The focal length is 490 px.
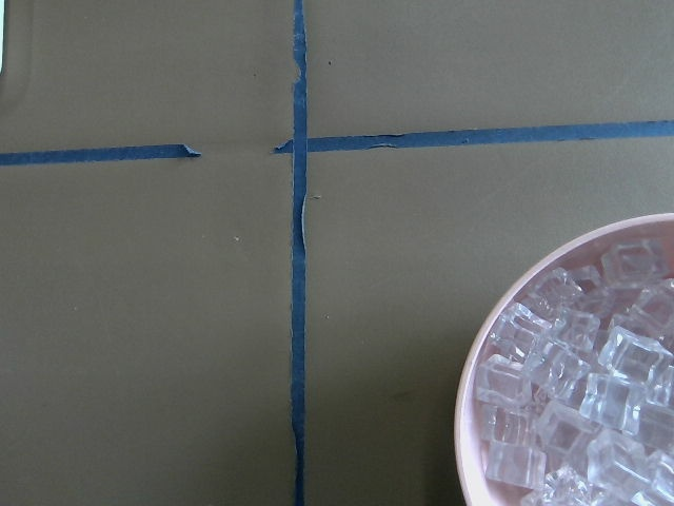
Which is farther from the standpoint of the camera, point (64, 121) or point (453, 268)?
point (64, 121)

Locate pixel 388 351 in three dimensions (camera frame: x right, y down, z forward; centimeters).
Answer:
(3.4, 6.7, 32.8)

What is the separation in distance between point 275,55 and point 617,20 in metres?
0.232

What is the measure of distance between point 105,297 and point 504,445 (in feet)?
0.945

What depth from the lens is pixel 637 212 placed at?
31.1 centimetres

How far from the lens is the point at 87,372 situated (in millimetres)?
358

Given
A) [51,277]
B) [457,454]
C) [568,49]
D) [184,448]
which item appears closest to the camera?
[457,454]

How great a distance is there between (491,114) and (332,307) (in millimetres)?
169

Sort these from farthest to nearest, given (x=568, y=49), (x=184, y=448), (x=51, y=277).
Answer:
(x=51, y=277), (x=184, y=448), (x=568, y=49)

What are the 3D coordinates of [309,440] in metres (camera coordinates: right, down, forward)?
(-0.020, 0.129, 0.332)

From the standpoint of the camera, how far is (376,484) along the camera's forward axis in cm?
32.4

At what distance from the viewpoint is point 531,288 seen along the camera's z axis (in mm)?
267

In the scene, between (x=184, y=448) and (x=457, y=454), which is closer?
(x=457, y=454)

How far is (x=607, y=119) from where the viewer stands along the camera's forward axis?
12.47 inches

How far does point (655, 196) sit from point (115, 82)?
387 millimetres

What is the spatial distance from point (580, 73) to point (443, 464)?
0.272m

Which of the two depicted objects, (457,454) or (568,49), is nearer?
(457,454)

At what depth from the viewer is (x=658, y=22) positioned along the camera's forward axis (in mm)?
316

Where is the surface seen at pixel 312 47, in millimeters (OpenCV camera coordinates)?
(-19, -145, 348)

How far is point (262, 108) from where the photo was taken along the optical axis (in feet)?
1.149

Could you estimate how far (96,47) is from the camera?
0.372 metres

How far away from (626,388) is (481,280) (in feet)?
0.337

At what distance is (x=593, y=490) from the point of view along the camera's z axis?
0.252 meters
